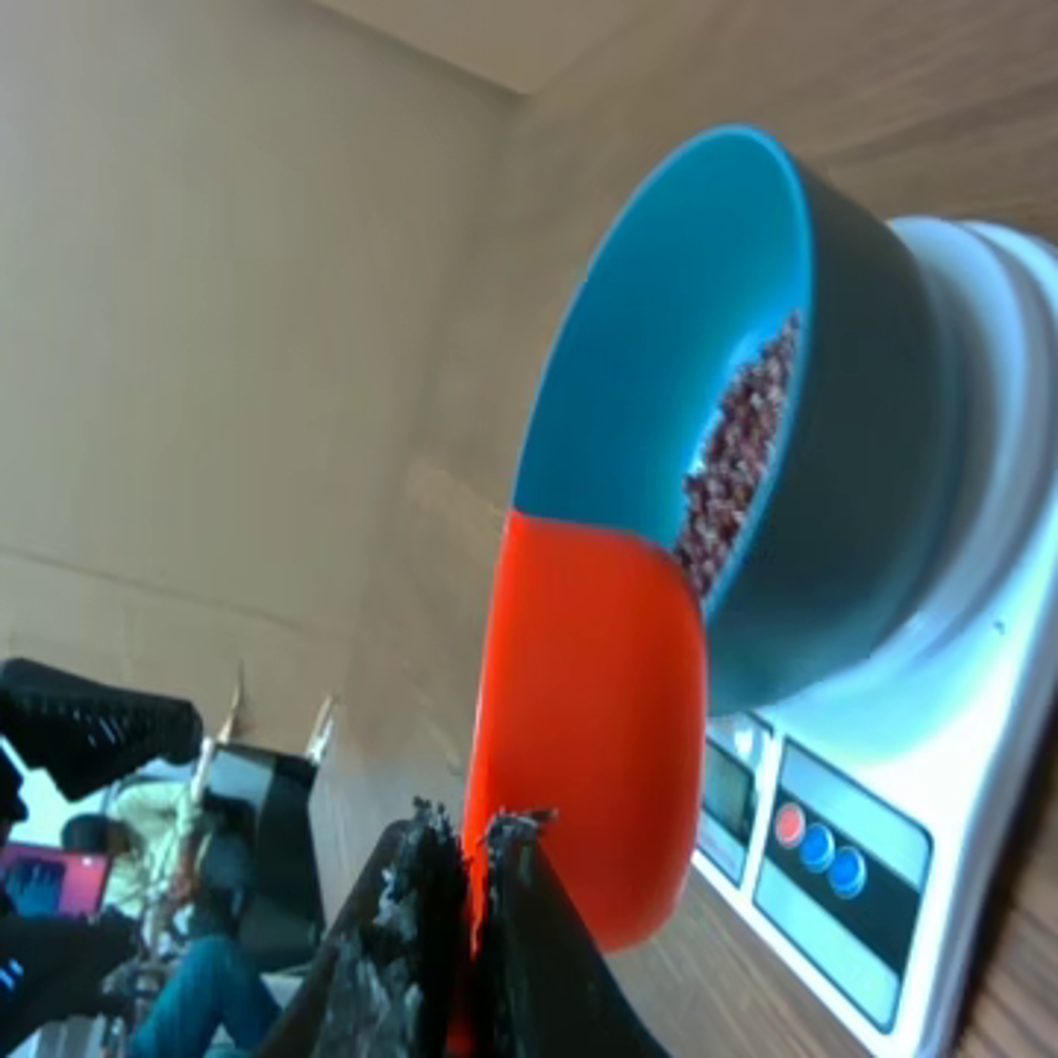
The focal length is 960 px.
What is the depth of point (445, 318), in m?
1.05
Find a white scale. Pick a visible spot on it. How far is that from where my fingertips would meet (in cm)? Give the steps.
Where the fingertips would meet: at (484, 874), depth ≈ 9.5 cm
White scale: at (862, 777), depth ≈ 25.8 cm
Ahead = object depth - fingertip depth = 25.8 - 9.5 = 16.3 cm
Right of the fingertips ≈ 10.2 cm
Down from the fingertips ≈ 3.4 cm
Distance = √(ahead² + right² + down²) = √(16.3² + 10.2² + 3.4²) = 19.5 cm
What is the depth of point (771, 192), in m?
0.27
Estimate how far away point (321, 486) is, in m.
1.07
